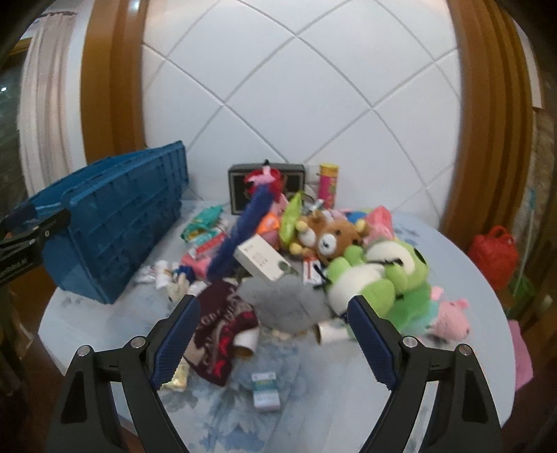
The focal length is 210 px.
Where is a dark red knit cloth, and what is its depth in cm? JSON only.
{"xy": [227, 315], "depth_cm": 37.7}
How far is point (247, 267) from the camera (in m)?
0.47
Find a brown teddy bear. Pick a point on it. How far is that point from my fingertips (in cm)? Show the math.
Where the fingertips would meet: pixel (276, 296), depth ≈ 12.9 cm
Brown teddy bear: pixel (341, 233), depth ≈ 48.0 cm
Ahead = object depth - fingertip depth = 48.0 - 12.9 = 35.1 cm
Right of the fingertips ≈ 15.3 cm
Down from the fingertips ≈ -4.6 cm
Straight-line distance = √(ahead² + right² + down²) = √(35.1² + 15.3² + (-4.6)²) = 38.6 cm
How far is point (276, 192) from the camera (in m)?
0.63
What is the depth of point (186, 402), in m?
0.25
